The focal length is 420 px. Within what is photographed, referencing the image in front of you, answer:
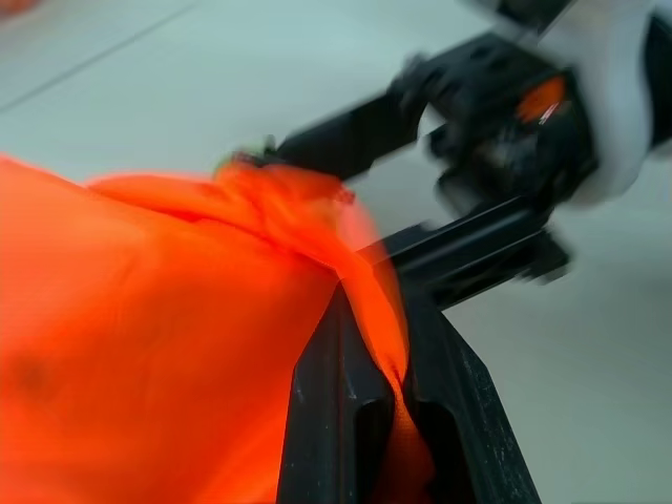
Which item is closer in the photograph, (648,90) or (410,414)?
(410,414)

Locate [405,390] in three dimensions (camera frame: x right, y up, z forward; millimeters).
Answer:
(11, -21, 64)

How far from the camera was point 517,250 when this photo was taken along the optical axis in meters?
0.102

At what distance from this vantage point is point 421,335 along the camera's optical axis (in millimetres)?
70

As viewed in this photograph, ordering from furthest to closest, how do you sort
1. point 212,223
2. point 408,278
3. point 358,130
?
point 358,130 → point 212,223 → point 408,278

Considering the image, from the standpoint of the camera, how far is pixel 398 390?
0.065 m

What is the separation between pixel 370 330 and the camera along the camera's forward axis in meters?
0.073

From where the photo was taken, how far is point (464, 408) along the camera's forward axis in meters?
0.060

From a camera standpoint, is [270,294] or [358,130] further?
[358,130]

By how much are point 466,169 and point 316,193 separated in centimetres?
5.0

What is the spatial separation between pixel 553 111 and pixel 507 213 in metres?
0.035

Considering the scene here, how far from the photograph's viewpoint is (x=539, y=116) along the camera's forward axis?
11.3 centimetres

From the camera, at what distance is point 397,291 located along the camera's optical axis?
8.2cm

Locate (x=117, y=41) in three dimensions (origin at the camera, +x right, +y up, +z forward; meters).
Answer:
(-0.159, 0.156, 0.298)

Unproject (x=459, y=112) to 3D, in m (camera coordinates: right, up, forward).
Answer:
(0.035, 0.040, 0.117)

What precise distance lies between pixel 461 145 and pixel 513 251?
3.9 cm

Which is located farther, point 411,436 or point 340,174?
point 340,174

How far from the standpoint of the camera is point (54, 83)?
0.260 meters

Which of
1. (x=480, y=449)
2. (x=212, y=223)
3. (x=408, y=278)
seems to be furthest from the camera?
(x=212, y=223)

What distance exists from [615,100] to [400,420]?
0.099 m

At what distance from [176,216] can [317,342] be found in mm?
62

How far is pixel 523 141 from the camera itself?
0.114 m

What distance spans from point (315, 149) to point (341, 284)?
0.071m
